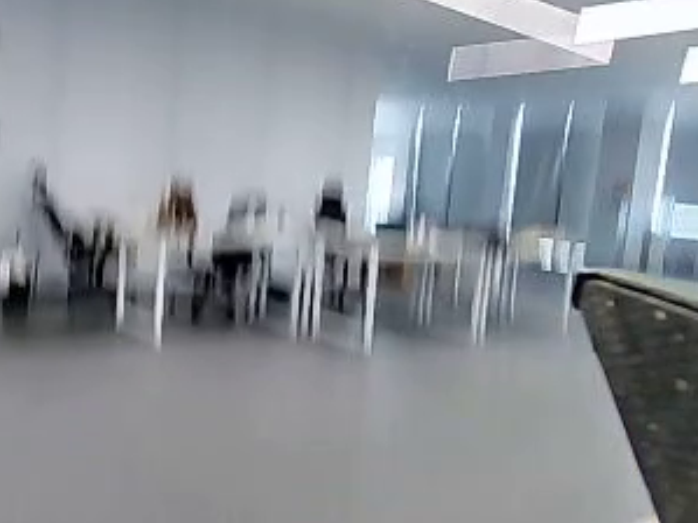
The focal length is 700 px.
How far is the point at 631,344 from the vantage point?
95 millimetres

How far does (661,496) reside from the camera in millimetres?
91

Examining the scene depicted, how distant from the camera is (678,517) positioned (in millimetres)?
88

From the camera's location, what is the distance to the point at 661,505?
0.301ft
